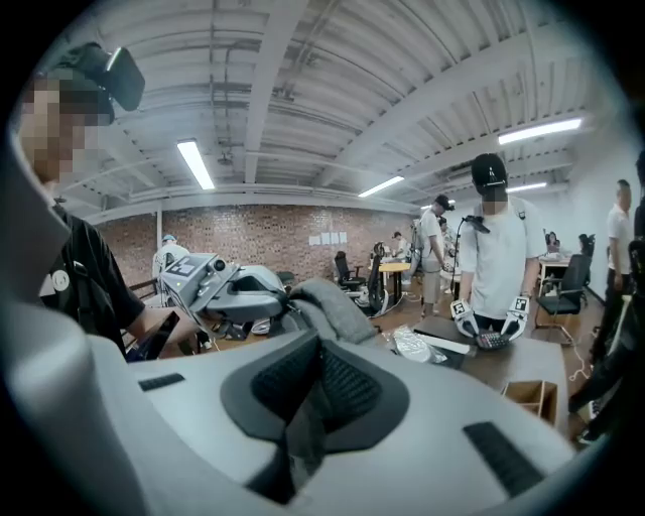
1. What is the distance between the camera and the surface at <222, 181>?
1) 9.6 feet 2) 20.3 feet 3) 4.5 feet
1) 9.6 feet
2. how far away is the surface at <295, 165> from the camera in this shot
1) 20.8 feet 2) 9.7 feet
2) 9.7 feet
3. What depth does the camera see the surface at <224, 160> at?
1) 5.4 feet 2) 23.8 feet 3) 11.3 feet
1) 5.4 feet
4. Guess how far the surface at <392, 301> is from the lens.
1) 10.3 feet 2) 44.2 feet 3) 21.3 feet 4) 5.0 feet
1) 10.3 feet
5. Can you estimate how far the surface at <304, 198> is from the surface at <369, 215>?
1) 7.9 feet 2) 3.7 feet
1) 7.9 feet
